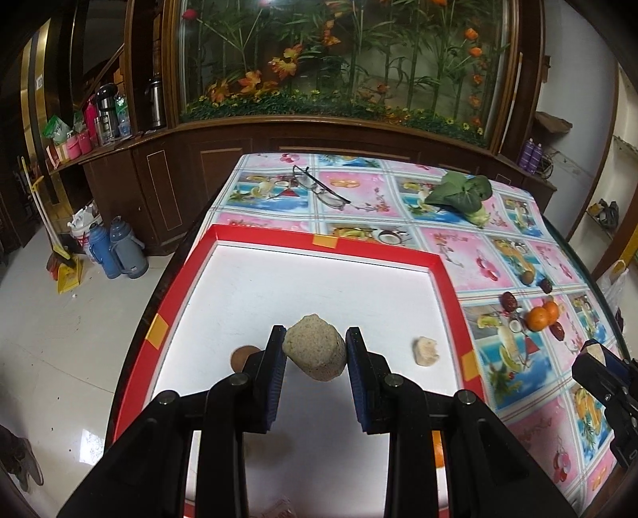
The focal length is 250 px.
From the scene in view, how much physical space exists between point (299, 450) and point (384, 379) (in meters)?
0.098

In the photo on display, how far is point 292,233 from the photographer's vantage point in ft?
0.793

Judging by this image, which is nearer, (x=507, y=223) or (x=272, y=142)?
(x=507, y=223)

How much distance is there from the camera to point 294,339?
0.330ft

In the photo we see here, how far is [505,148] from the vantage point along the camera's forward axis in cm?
107.5

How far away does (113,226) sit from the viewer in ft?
3.021

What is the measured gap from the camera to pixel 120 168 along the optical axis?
2.713ft

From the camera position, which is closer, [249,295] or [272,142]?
[249,295]

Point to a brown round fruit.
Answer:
(243,356)

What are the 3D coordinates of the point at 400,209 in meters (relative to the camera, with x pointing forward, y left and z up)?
(0.363, -0.133, 0.095)

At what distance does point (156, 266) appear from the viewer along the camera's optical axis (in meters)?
1.186

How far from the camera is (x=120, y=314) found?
3.080 feet

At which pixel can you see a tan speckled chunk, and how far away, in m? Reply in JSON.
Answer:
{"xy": [315, 349], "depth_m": 0.098}

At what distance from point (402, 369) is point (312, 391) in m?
0.073

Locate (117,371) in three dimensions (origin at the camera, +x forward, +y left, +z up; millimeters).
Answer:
(735, 860, -442)

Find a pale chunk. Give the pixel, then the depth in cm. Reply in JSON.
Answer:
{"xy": [426, 351], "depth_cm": 17.4}

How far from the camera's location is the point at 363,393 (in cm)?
7.2

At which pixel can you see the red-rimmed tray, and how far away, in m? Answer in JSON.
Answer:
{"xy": [327, 239], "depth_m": 0.243}

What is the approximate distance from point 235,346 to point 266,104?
1.100 meters

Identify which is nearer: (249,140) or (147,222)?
(249,140)

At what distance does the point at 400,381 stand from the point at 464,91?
1.472 meters
